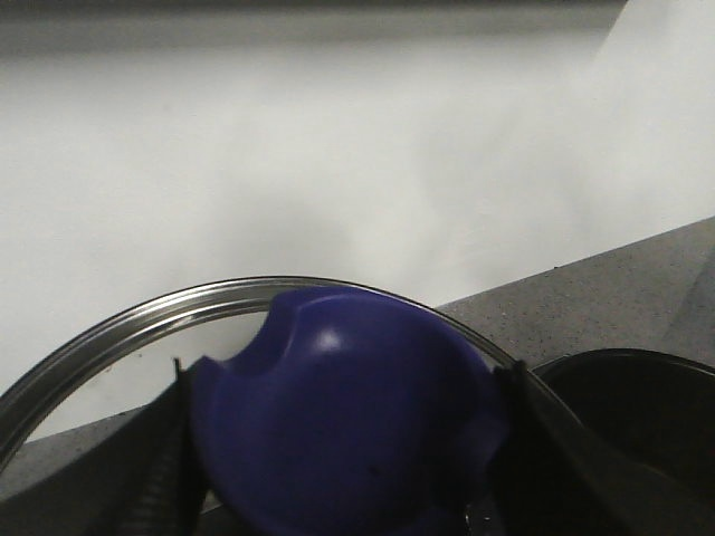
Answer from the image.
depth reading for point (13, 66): 25.3 cm
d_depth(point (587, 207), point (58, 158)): 28.9 cm
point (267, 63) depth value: 31.5 cm
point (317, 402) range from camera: 10.8 cm
